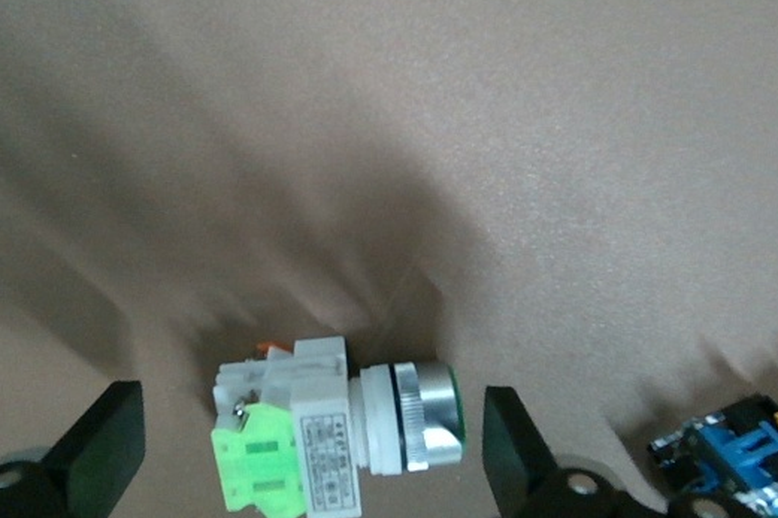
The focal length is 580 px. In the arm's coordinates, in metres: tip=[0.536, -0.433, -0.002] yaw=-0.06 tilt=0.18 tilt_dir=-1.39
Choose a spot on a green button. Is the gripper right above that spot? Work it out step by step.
Green button: pixel (332, 427)
Spot straight below the gripper: (314, 420)
Offset right in the image ≈ 0.004 m
Offset up in the image ≈ 0.014 m
Image right, in the arm's axes = (cos(yaw), sin(yaw)) = (cos(-0.06), sin(-0.06)) = (0.998, -0.060)
Image up, in the arm's axes = (-sin(yaw), cos(yaw)) = (0.060, 0.998)
Move = offset right × image right + offset up × image up = 0.004 × (0.998, -0.060) + 0.014 × (0.060, 0.998) = (0.005, 0.014) m
Goal = tip + move = (0.536, -0.433) + (0.005, 0.014) = (0.541, -0.419) m
Length of the move = √(0.005² + 0.014²) = 0.015 m
Lined up (within 0.02 m)? 0.015 < 0.02, so yes
